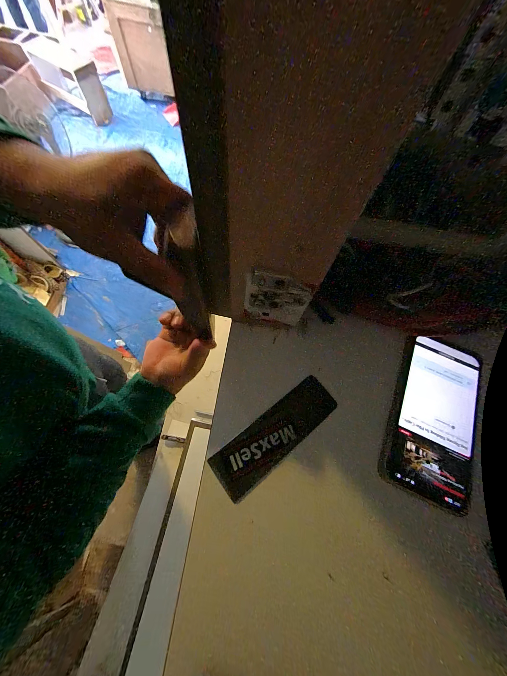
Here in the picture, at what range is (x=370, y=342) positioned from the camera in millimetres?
280

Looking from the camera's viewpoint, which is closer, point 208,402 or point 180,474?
point 180,474

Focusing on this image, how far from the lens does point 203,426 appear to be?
2.440 feet

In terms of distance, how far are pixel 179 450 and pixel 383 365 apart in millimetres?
689

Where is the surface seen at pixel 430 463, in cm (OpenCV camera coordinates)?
(16.5, 11.7, 22.3)

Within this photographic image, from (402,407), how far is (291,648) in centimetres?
21.9

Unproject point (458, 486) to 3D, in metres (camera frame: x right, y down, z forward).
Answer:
(0.186, 0.135, 0.217)

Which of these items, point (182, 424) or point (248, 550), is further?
point (182, 424)

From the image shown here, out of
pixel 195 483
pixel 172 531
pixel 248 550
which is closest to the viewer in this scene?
pixel 248 550

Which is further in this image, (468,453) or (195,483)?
(195,483)

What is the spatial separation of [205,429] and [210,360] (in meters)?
0.241

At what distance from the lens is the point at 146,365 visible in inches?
13.60

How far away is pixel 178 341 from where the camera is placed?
0.368m

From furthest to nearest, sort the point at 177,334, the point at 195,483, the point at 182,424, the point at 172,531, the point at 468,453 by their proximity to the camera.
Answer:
1. the point at 182,424
2. the point at 195,483
3. the point at 172,531
4. the point at 177,334
5. the point at 468,453

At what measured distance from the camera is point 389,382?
0.259 m

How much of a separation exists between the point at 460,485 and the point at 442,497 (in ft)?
0.071

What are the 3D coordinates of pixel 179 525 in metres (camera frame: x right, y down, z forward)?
(-0.170, 0.430, 0.550)

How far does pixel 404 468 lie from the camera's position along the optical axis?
22.0cm

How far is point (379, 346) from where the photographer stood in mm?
276

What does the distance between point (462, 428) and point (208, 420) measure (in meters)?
0.666

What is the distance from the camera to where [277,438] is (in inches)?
8.98

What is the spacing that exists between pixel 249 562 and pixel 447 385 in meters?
0.276
